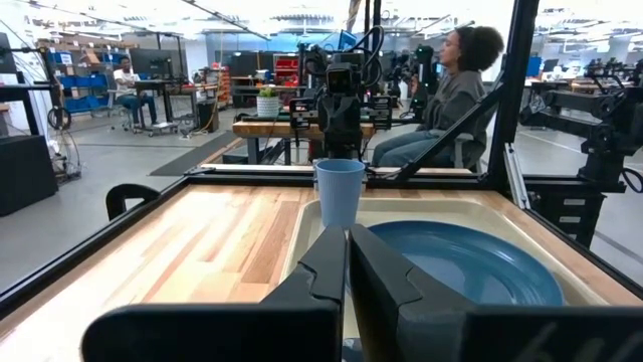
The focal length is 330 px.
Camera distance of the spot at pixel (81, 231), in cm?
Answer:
About 236 centimeters from the camera.
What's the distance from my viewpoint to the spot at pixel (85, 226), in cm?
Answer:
Estimated at 242 centimeters.
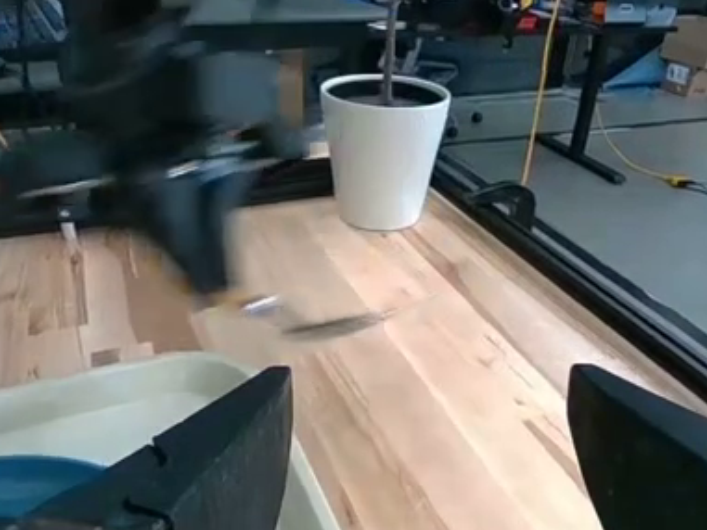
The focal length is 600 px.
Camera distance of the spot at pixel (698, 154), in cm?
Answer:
About 360 centimeters from the camera.
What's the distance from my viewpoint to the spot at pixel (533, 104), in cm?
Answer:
Estimated at 395 centimeters.
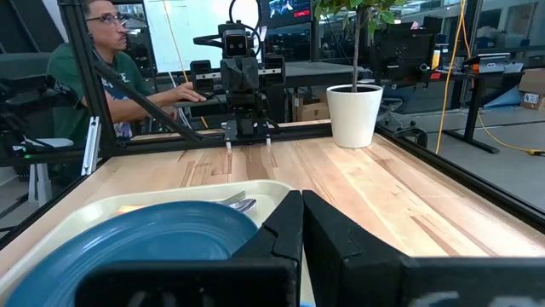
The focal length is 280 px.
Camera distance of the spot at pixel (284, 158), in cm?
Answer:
About 64 centimeters from the camera.
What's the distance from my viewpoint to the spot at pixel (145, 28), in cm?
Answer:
Estimated at 283 centimeters.
